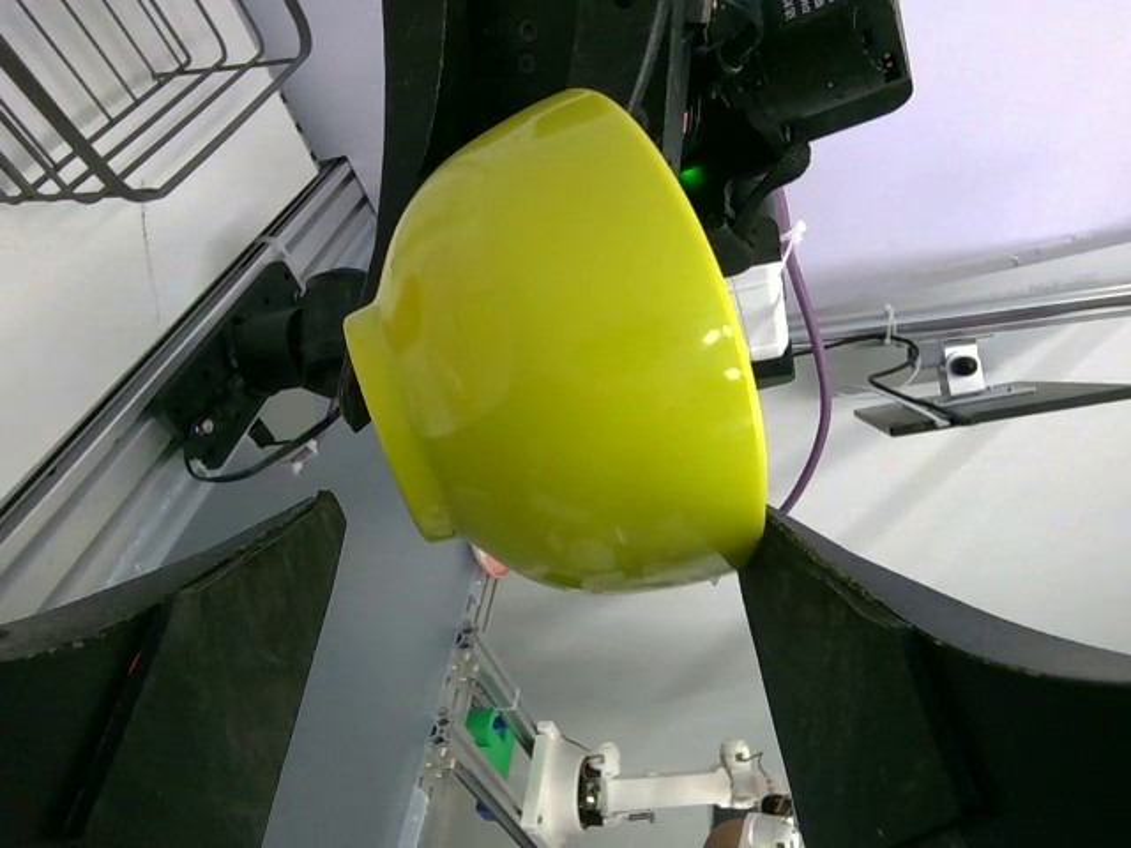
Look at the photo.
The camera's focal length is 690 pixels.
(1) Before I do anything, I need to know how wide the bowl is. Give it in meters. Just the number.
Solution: 0.065
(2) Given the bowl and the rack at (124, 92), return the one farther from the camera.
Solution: rack
